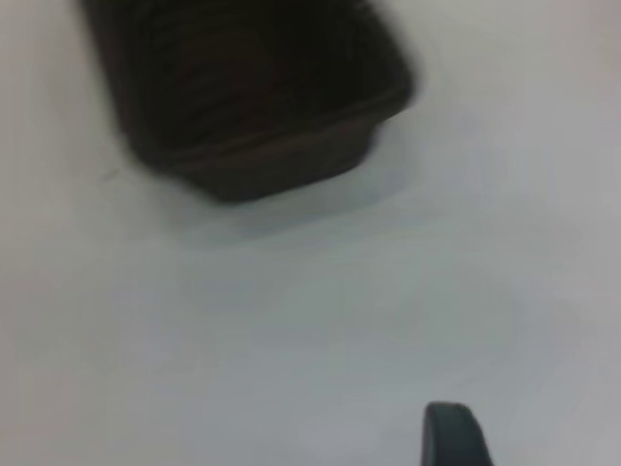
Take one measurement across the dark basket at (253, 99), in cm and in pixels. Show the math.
True size ≈ 18.2 cm
Opposite edges: (114, 101), (408, 101)
Apparent size = 408 - 114 = 294 px
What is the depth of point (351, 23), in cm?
48.8
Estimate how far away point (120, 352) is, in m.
0.472
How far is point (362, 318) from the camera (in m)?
0.476
